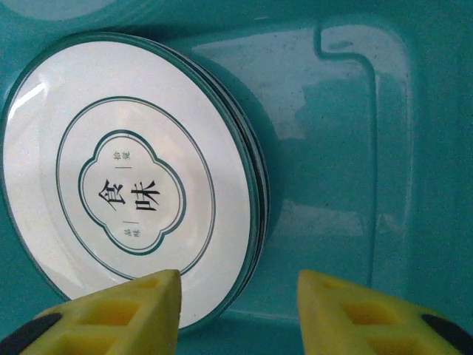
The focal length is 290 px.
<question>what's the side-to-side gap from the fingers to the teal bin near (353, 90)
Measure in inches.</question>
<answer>Seen from the wrist camera, the teal bin near (353, 90) is offset from the fingertips by 2 inches right.</answer>
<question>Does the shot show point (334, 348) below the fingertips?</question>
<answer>Yes.</answer>
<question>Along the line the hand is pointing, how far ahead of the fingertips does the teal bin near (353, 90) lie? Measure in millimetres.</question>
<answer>Depth-wise, along the approach, the teal bin near (353, 90) lies in front of the fingers by 84 millimetres.</answer>
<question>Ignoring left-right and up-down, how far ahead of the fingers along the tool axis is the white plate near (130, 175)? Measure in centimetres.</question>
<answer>Ignoring sideways offset, the white plate near (130, 175) is ahead of the fingertips along the gripper's pointing direction by 9 centimetres.</answer>
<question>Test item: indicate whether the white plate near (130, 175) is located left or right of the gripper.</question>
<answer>In the photo, the white plate near (130, 175) is found to the left of the gripper.</answer>
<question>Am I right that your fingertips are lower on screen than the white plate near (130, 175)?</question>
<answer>Yes.</answer>
